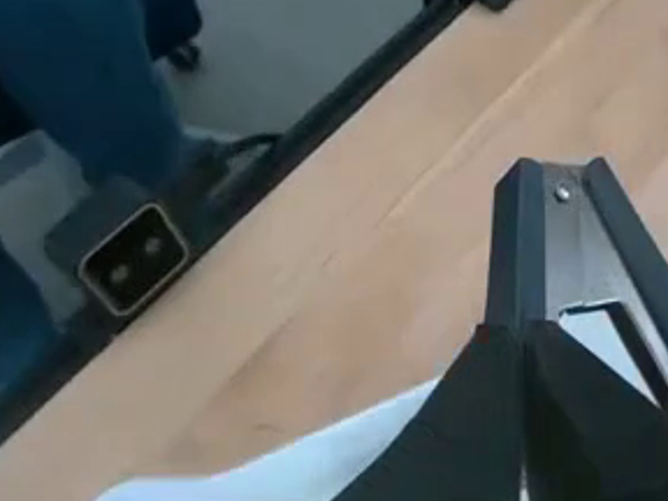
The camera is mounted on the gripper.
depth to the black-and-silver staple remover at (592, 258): 0.127 meters
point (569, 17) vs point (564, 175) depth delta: 0.287 meters
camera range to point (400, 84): 0.412 meters
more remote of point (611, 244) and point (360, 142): point (360, 142)
